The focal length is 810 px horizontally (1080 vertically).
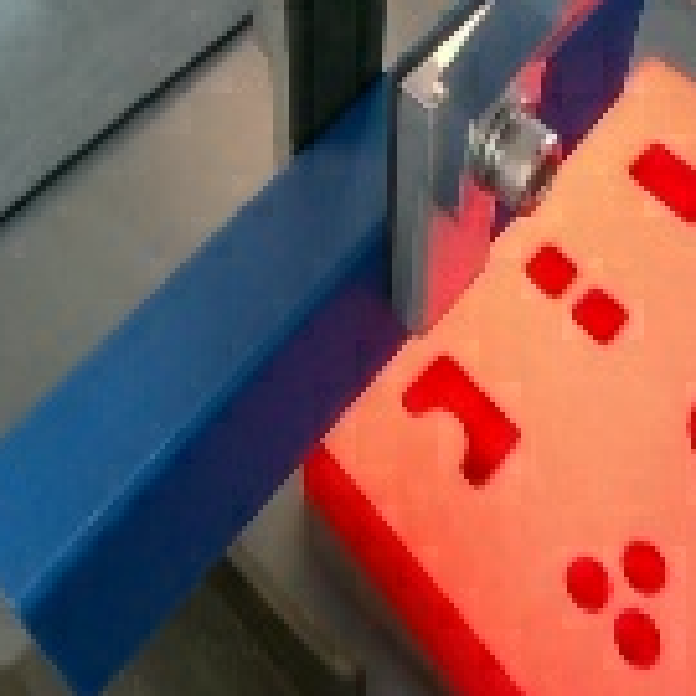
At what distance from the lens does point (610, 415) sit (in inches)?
11.90

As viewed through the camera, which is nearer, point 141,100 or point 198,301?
point 198,301

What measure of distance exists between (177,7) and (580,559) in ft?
1.109

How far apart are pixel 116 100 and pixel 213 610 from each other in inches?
9.57

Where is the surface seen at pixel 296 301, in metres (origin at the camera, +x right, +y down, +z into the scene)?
(-0.009, -0.006, 0.138)

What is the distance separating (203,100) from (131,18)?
0.174ft

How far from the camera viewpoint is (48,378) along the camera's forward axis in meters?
0.381

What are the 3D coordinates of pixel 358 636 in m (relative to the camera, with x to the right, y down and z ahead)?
(0.004, 0.086, 0.318)

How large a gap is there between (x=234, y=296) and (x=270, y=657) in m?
0.192

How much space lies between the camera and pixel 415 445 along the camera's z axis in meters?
0.299

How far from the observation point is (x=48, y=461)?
0.404ft

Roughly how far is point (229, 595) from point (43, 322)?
16.0 centimetres

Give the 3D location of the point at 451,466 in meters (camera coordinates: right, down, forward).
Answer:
(0.038, 0.033, 0.294)

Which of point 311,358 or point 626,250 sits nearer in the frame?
point 311,358

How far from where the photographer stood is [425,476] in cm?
29.3

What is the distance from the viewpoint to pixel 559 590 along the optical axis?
10.66 inches

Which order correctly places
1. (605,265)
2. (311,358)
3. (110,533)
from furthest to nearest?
(605,265)
(311,358)
(110,533)

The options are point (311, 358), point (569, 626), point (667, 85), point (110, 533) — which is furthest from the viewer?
point (667, 85)

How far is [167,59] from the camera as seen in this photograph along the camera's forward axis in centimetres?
47.2

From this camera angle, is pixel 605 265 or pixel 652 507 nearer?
pixel 652 507

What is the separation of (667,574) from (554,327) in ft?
0.281

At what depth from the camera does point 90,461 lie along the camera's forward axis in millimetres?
123

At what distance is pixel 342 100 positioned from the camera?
158mm
